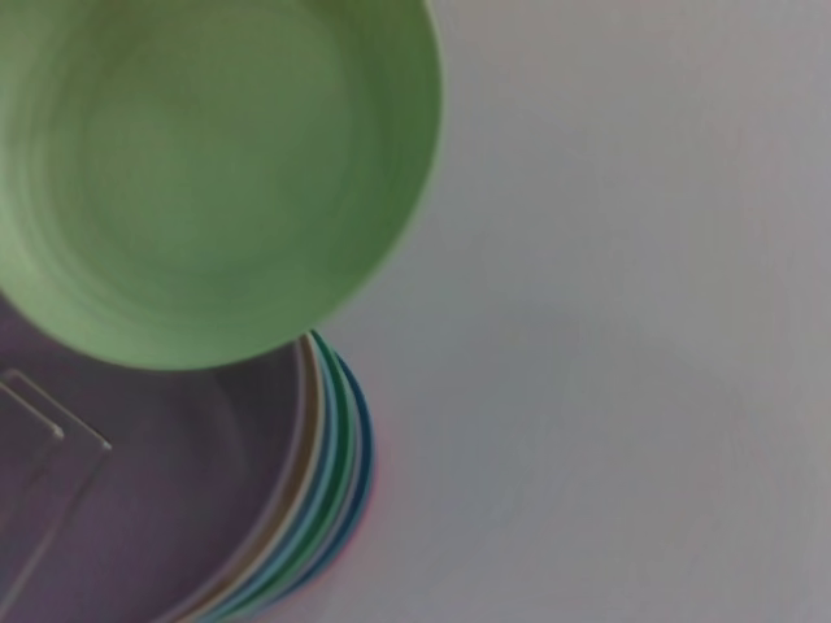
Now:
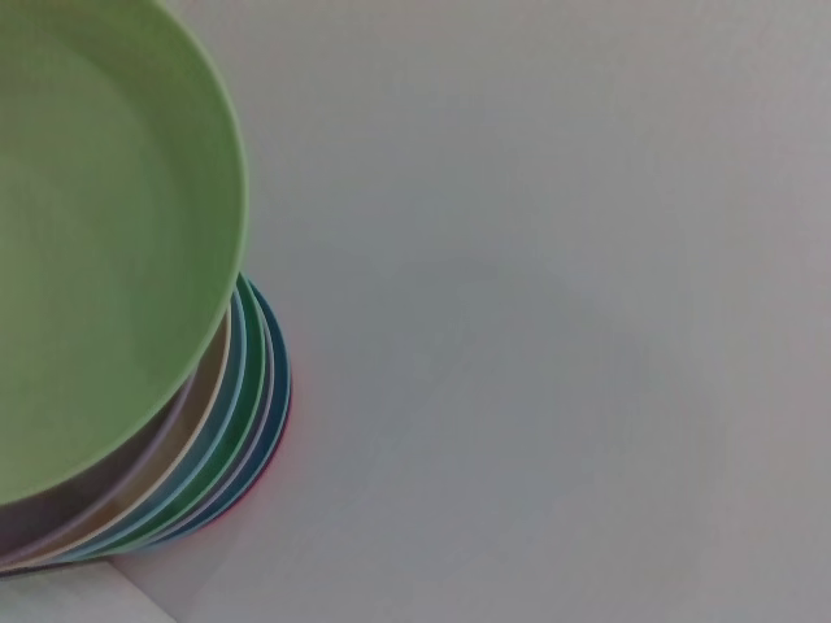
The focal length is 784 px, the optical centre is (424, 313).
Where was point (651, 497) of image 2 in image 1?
[746, 544]
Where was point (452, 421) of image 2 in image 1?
[535, 473]
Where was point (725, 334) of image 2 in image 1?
[809, 371]
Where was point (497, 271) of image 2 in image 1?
[570, 321]
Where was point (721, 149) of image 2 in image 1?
[789, 185]
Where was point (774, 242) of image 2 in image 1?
out of view
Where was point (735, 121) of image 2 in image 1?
[802, 156]
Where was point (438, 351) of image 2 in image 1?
[515, 403]
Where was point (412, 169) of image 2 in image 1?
[478, 226]
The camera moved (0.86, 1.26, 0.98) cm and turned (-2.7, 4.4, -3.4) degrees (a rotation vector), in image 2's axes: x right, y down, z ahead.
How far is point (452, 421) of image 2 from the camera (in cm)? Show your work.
Match in image 1: (535, 473)
Lens distortion: small
With the camera's turn undone = (535, 473) rotated by (2.7, -4.4, 3.4) degrees = (465, 438)
Shift in y = 438 - 421 = 17 px
Pixels from centre = 438 - 313 = 125 px
Depth = (focal length * move down - pixels from centre * move ahead) / shift = (784 * 1.26 - 125 * 0.98) / 17 = (987.84 - 122.5) / 17 = 865.34 / 17 = 50.9 cm
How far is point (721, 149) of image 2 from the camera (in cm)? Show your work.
Match in image 1: (789, 185)
Lens distortion: small
With the camera's turn undone = (789, 185) rotated by (2.7, -4.4, 3.4) degrees = (728, 171)
Shift in y = 171 - 149 = 22 px
Pixels from centre = 171 - 313 = -142 px
Depth = (focal length * move down - pixels from centre * move ahead) / shift = (784 * 1.26 - (-142) * 0.98) / 22 = (987.84 - (-139.16)) / 22 = 1127 / 22 = 51.2 cm
